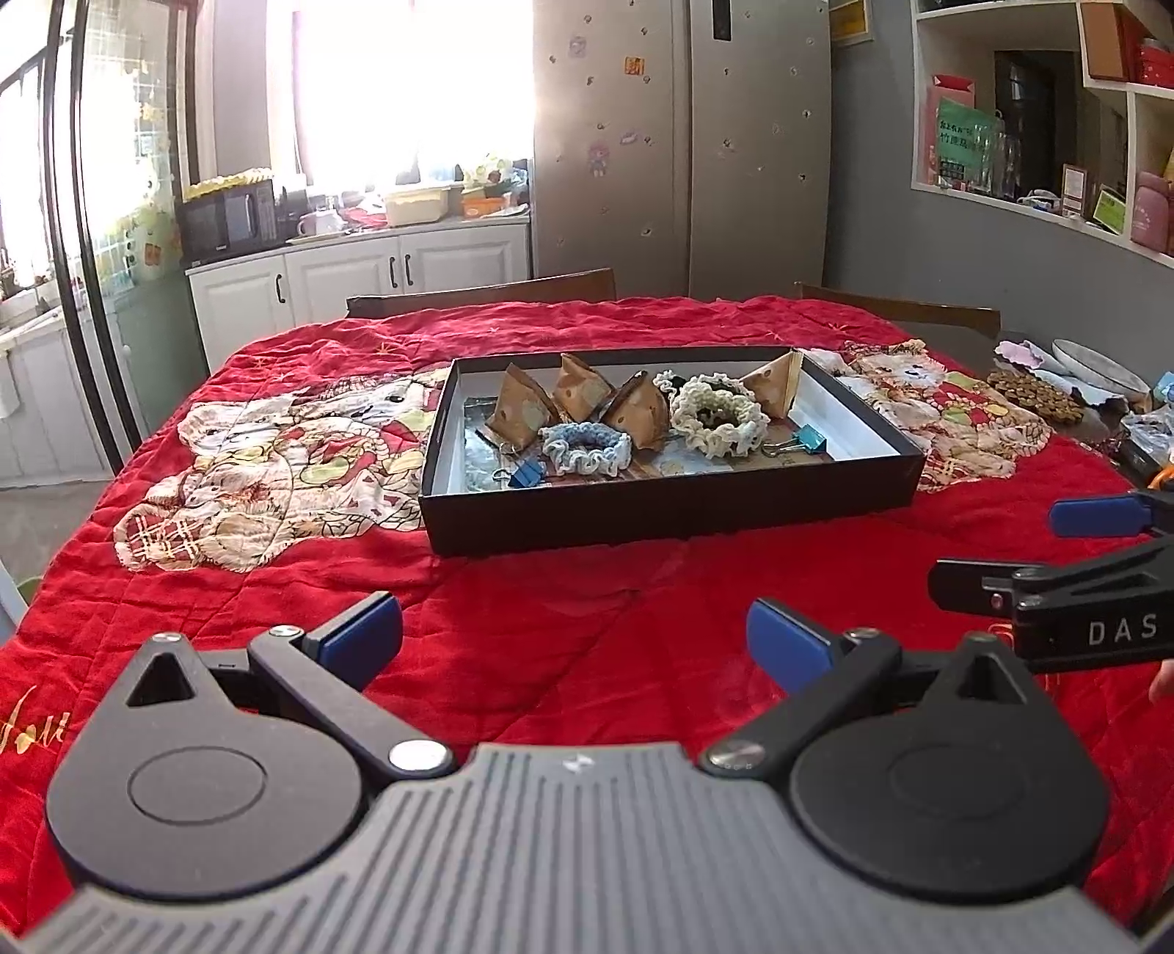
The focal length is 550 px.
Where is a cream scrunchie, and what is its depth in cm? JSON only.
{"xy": [715, 414], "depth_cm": 39.8}
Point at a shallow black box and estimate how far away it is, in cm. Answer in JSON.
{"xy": [660, 514], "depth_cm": 30.4}
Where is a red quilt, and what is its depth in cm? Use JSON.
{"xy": [587, 587], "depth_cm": 28.2}
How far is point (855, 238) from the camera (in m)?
1.434
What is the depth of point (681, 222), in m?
1.457
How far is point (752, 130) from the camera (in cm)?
132.7
